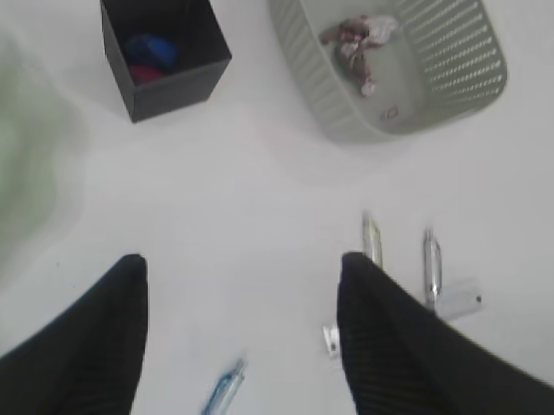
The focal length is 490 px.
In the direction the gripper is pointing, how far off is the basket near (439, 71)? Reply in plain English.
In the gripper's forward direction, the gap from the tips to the basket near (439, 71) measures 14 inches.
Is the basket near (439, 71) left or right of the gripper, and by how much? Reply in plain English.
Relative to the jaws, the side-to-side position of the basket near (439, 71) is 7 inches right.
